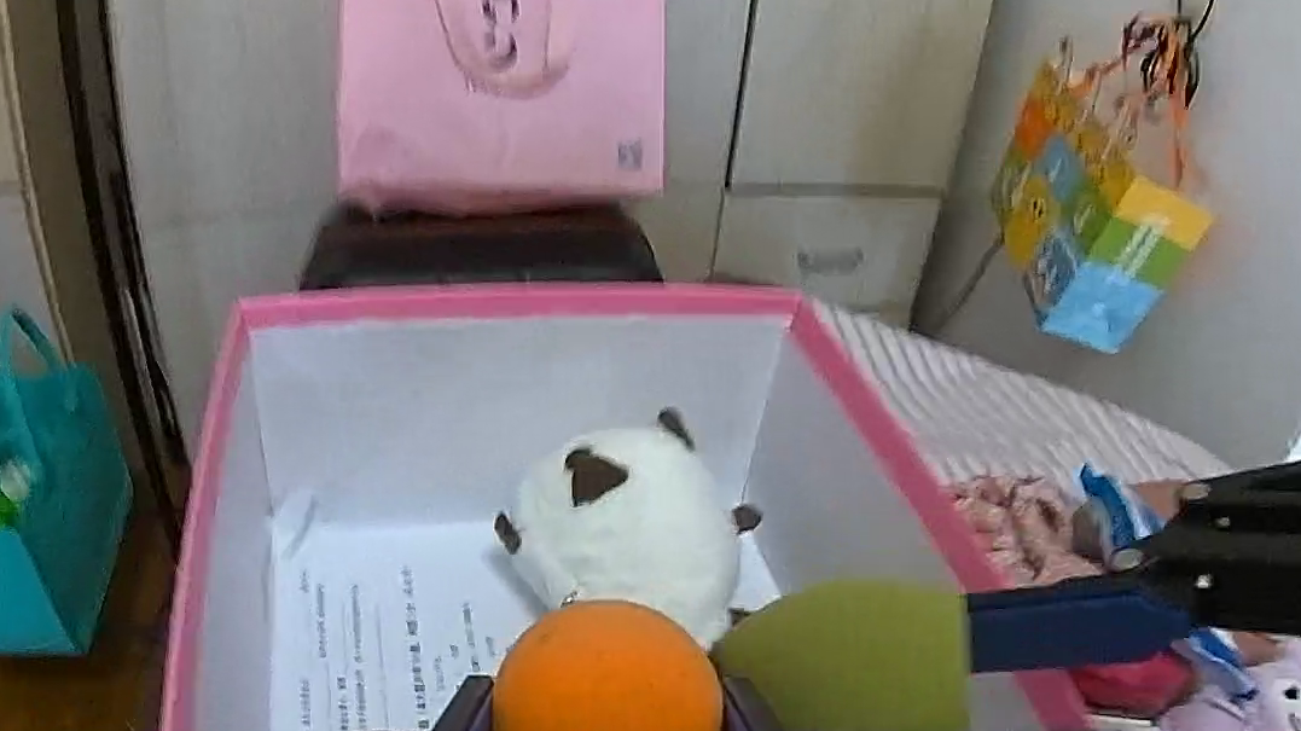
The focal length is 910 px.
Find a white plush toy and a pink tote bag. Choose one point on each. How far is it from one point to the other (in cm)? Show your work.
White plush toy: at (621, 535), depth ≈ 29.0 cm
Pink tote bag: at (500, 82), depth ≈ 79.0 cm
Gap across the image ≈ 41.0 cm
Depth gap = 79.0 − 29.0 = 50.0 cm
Total distance = √(gap across the image² + depth gap²) = √(41.0² + 50.0²) = 64.7 cm
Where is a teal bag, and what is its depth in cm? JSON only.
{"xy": [11, 517], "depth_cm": 72.3}
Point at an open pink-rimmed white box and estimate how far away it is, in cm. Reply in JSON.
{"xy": [470, 306], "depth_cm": 30.2}
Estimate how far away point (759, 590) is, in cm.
35.2
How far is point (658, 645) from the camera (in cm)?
13.3
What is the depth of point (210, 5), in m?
0.76
